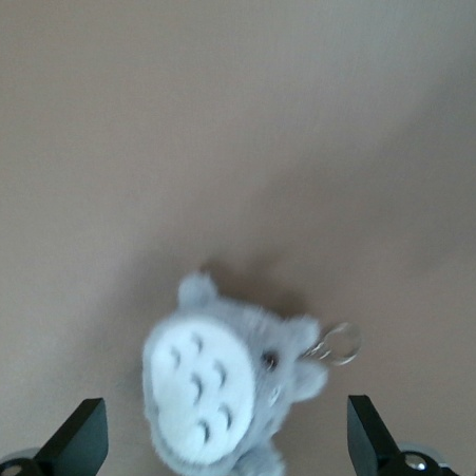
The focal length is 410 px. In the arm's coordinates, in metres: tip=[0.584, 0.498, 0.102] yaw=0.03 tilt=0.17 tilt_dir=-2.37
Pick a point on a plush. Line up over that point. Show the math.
Plush: at (227, 366)
Going straight down, the gripper lands at: (238, 368)
Offset right in the picture: about -0.005 m
Offset up in the picture: about 0.000 m
Picture right, in the arm's axes = (cos(yaw), sin(yaw)) = (cos(0.03), sin(0.03)) = (1.000, 0.030)
Picture up, in the arm's axes = (-sin(yaw), cos(yaw)) = (-0.030, 1.000)
Move = offset right * picture right + offset up * picture up = -0.005 * (1.000, 0.030) + 0.000 * (-0.030, 1.000) = (-0.005, 0.000) m
Target = tip + move = (0.584, 0.498) + (-0.005, 0.000) = (0.579, 0.498) m
Distance to move = sqrt((-0.005)^2 + 0.000^2) = 0.005 m
Lined up to begin with (within 0.02 m)? 0.005 < 0.02, so yes
